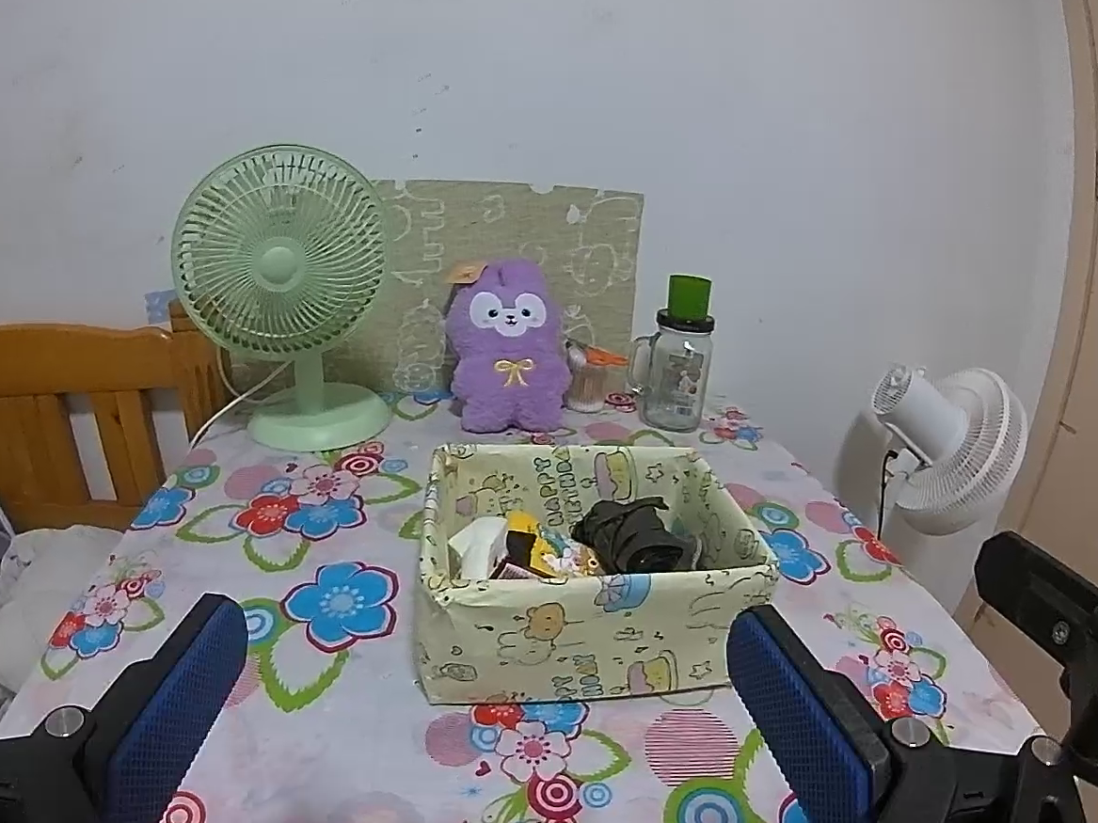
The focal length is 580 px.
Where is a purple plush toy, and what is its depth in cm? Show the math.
Position in the image: (512, 373)
Edges: (456, 353), (560, 342)
Size in the image = √((560 - 456)² + (353 - 342)²) = 105 px
True size ≈ 12.3 cm
Depth = focal length · true size / size in the image = 580 · 12.3 / 105 = 67.9 cm
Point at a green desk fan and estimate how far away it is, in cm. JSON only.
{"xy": [277, 254], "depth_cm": 47.6}
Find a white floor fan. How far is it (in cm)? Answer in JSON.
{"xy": [961, 424], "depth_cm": 66.3}
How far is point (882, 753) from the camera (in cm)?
5.8
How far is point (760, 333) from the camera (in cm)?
79.2
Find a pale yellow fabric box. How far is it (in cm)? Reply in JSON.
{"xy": [590, 637], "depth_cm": 28.2}
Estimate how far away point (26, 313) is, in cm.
66.7
